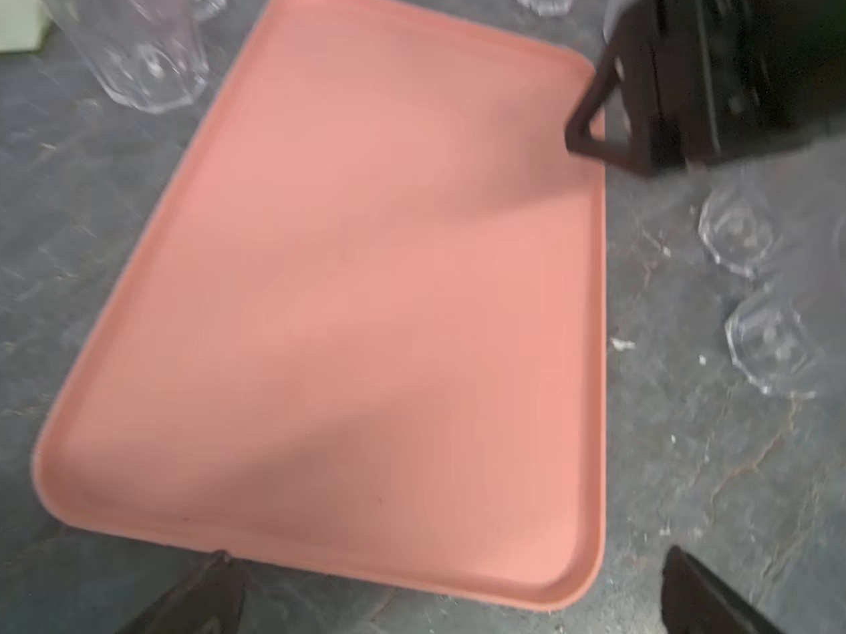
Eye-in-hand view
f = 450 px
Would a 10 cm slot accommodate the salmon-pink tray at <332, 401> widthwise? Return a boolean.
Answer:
false
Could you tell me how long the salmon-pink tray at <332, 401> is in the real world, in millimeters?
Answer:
Around 394 mm, longest side.
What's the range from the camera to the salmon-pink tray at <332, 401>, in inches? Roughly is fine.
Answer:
That's 9 in.
